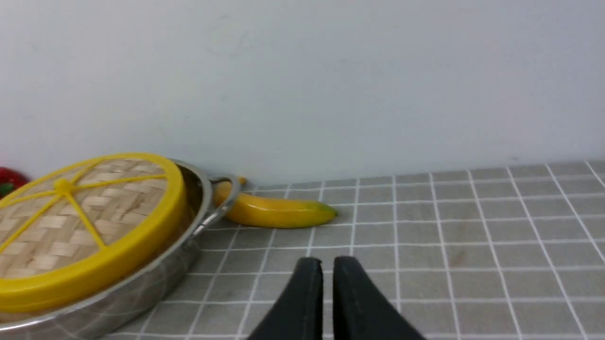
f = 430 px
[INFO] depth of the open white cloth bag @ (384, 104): not found
